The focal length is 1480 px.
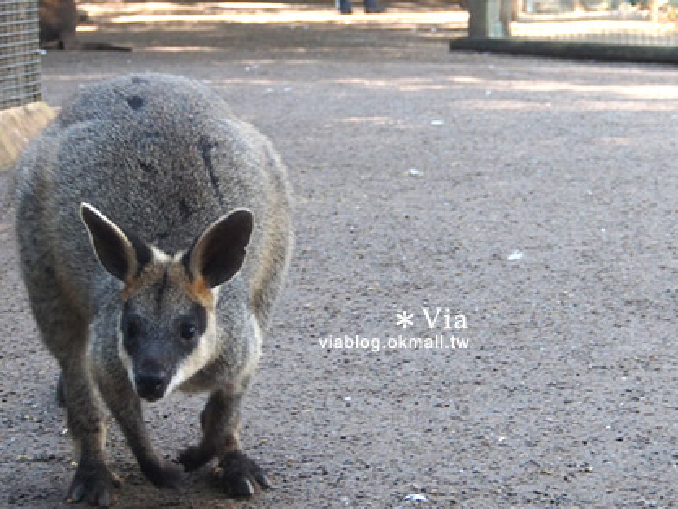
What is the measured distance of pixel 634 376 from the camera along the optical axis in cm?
529

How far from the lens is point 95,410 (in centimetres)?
437

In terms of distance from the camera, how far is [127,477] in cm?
448

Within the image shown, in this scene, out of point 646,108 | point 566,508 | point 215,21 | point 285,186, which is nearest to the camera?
point 566,508

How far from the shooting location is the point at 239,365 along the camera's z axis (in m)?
4.14

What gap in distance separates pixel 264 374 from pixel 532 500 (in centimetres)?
149

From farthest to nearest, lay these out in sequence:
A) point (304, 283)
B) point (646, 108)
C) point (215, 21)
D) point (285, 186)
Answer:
1. point (215, 21)
2. point (646, 108)
3. point (304, 283)
4. point (285, 186)

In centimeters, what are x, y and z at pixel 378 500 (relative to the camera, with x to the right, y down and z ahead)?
(11, 70, 423)

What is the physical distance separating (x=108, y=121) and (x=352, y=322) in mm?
1790

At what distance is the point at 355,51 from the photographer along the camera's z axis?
50.4ft

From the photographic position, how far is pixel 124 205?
13.8 feet

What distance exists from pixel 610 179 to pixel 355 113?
2.99 meters

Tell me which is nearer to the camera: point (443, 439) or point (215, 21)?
point (443, 439)

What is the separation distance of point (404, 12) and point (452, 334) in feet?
50.1

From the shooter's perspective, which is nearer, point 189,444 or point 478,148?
point 189,444

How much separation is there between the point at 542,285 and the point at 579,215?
52.8 inches

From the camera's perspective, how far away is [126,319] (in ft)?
12.8

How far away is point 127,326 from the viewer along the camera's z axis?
388 centimetres

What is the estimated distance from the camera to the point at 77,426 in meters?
4.37

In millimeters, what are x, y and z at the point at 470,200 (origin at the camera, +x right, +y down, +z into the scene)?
(720, -293, 8109)

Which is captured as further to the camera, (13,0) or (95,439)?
(13,0)

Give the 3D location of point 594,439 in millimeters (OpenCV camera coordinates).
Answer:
(806, 585, 4666)

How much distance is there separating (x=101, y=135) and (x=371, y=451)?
128 cm
